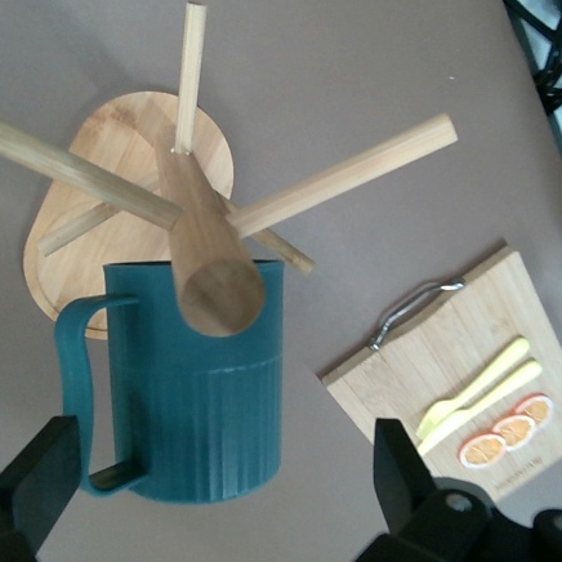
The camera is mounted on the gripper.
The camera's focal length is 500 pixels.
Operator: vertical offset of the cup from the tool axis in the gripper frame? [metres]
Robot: up: 0.005
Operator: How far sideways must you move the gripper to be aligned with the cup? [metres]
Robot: left: 0.014
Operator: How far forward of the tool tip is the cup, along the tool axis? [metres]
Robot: 0.030
